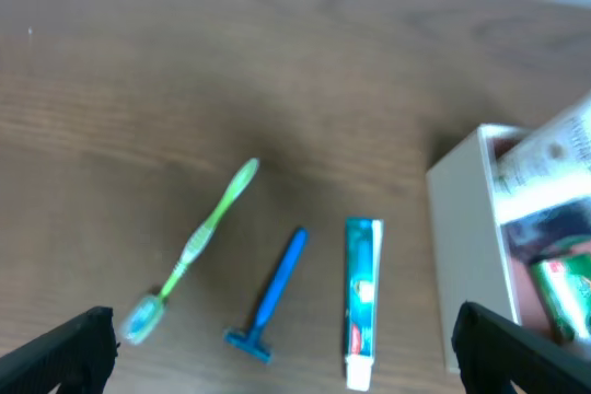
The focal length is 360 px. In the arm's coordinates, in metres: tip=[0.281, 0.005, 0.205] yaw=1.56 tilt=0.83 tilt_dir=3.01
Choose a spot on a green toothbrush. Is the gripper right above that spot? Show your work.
Green toothbrush: at (141, 321)
Where the gripper would land: (241, 330)
Gap right in the image ≈ -0.077 m
Gap up in the image ≈ 0.005 m
Image right, in the arm's axes = (cos(yaw), sin(yaw)) = (cos(1.56), sin(1.56)) = (0.011, 1.000)
Image up, in the arm's axes = (-sin(yaw), cos(yaw)) = (-1.000, 0.011)
Move = gap right × image right + gap up × image up = -0.077 × (0.011, 1.000) + 0.005 × (-1.000, 0.011) = (-0.006, -0.077) m
Goal = tip + move = (0.281, 0.005) + (-0.006, -0.077) = (0.275, -0.072) m
Length of the move = √((-0.006)² + (-0.077)²) = 0.077 m
Lined up (within 0.02 m)? 0.077 ≥ 0.02, so no
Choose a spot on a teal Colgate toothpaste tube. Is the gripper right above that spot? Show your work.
Teal Colgate toothpaste tube: at (363, 229)
Where the gripper would land: (241, 330)
Gap right in the image ≈ 0.110 m
Gap up in the image ≈ 0.090 m
Image right, in the arm's axes = (cos(yaw), sin(yaw)) = (cos(1.56), sin(1.56)) = (0.011, 1.000)
Image up, in the arm's axes = (-sin(yaw), cos(yaw)) = (-1.000, 0.011)
Move = gap right × image right + gap up × image up = 0.110 × (0.011, 1.000) + 0.090 × (-1.000, 0.011) = (-0.089, 0.111) m
Goal = tip + move = (0.281, 0.005) + (-0.089, 0.111) = (0.192, 0.116) m
Length of the move = √((-0.089)² + 0.111²) = 0.142 m
Lined up (within 0.02 m)? 0.142 ≥ 0.02, so no
